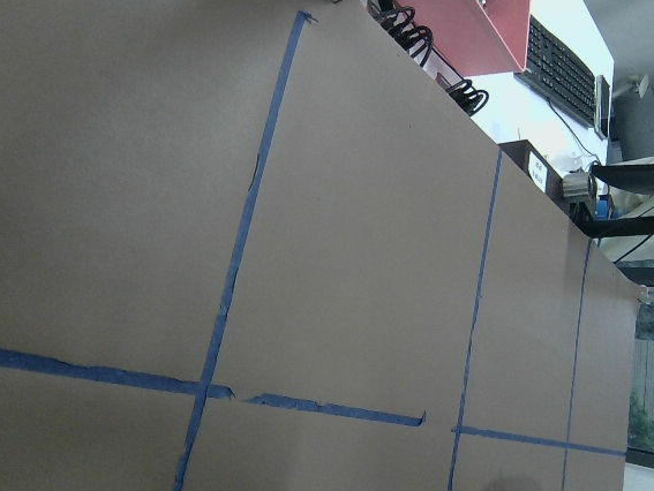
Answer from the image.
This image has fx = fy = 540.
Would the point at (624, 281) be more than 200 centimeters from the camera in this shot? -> No
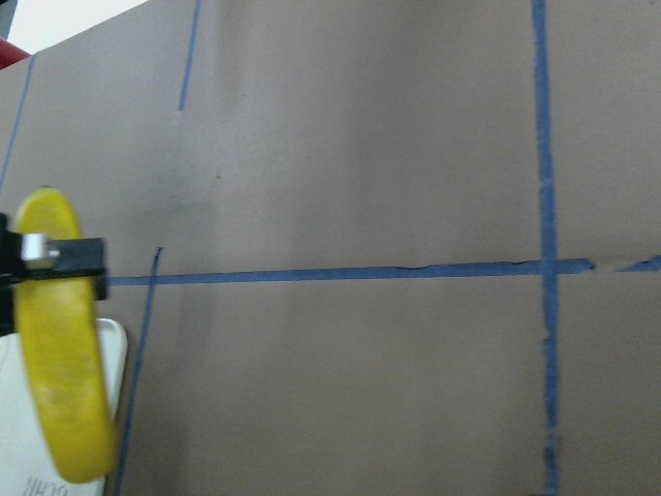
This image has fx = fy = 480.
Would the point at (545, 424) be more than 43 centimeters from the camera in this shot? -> No
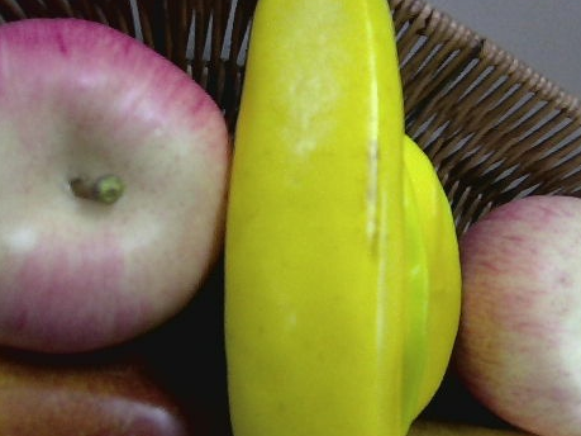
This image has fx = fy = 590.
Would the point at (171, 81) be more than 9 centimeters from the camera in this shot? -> Yes
